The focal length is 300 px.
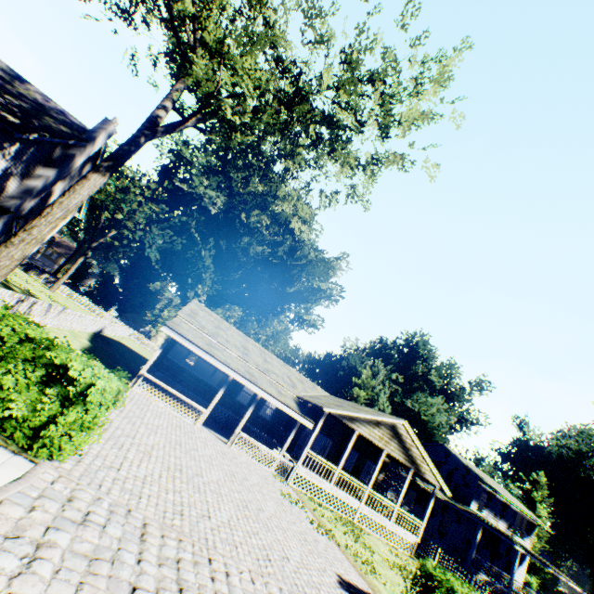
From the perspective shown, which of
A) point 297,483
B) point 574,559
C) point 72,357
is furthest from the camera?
point 574,559

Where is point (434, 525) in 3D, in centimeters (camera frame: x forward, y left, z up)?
(2844, -1320, -2191)

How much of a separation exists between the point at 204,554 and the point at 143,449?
405 centimetres

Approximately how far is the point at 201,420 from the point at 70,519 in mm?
12078

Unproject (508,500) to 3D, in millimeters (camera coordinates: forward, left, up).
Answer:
(30641, -21784, -21018)

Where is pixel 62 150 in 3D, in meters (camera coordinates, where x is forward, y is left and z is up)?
(18.06, 14.25, 8.89)

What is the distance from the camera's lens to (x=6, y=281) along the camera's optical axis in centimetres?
2206

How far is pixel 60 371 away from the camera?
223 inches

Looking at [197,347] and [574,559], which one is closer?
[197,347]

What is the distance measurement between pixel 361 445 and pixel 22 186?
28.8 m

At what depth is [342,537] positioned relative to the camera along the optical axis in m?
13.1

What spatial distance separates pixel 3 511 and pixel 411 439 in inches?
825

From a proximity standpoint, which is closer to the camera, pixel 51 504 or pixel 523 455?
pixel 51 504

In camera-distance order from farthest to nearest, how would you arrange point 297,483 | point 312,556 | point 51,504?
point 297,483, point 312,556, point 51,504

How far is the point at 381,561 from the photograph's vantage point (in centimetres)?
1358

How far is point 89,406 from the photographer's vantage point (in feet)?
18.6

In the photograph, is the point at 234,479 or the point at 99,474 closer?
the point at 99,474

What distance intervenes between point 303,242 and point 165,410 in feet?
127

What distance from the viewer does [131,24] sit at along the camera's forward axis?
13.0m

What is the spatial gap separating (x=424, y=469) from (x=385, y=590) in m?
11.4

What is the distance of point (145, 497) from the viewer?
6461 mm

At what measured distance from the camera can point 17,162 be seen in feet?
52.2

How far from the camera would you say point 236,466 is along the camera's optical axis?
1335 centimetres
